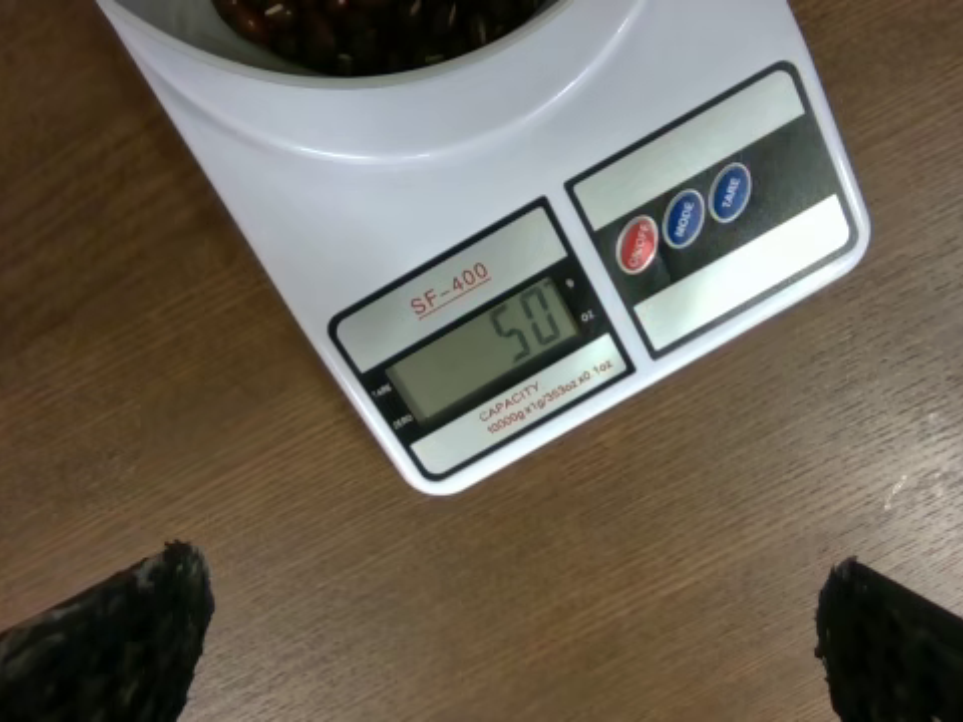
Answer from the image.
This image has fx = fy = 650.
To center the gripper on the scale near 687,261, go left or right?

right

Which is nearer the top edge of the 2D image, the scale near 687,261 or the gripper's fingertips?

the scale near 687,261

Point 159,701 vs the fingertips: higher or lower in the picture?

lower

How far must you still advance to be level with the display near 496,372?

9.2 cm

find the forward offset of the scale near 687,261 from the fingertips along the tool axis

10.4 cm

